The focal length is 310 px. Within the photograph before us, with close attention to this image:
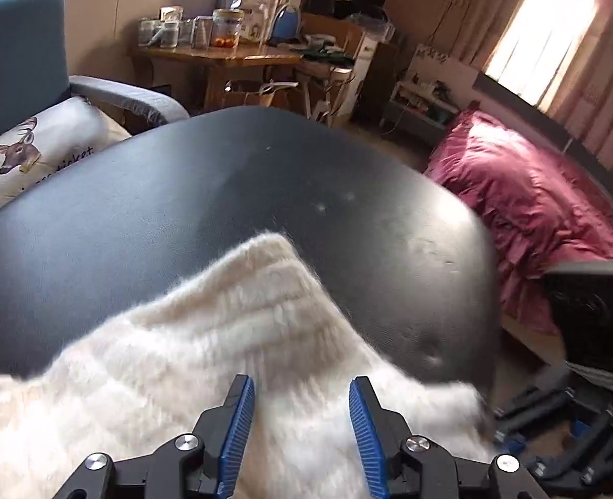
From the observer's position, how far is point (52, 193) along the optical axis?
27.8 centimetres

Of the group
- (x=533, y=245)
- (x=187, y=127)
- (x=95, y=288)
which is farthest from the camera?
(x=533, y=245)

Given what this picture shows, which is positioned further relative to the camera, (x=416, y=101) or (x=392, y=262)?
(x=416, y=101)

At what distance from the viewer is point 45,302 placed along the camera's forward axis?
187 mm

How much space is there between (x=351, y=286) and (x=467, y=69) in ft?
8.485

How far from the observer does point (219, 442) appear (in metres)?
0.073

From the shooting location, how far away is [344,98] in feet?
6.083

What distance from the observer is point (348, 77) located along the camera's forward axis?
4.825 feet

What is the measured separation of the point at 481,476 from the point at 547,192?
1.094 metres

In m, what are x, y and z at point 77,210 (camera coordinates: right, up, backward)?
(-0.241, 0.053, -0.267)

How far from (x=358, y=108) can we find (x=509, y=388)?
7.327 feet

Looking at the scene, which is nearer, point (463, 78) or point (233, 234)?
point (233, 234)

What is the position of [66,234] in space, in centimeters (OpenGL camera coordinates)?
(-23.3, 2.6, -24.2)

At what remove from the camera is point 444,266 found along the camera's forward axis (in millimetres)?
354

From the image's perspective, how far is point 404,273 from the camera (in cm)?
32.3

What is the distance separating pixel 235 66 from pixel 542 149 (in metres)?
2.333

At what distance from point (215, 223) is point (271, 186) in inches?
3.92

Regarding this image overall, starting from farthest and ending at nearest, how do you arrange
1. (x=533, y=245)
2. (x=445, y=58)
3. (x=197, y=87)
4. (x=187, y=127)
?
(x=445, y=58)
(x=197, y=87)
(x=533, y=245)
(x=187, y=127)

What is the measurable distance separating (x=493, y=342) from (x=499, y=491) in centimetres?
29.3

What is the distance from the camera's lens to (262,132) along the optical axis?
1.590 ft

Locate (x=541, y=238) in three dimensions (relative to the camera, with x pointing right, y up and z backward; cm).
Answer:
(66.2, 6.2, -70.3)

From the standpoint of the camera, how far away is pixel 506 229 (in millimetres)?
728
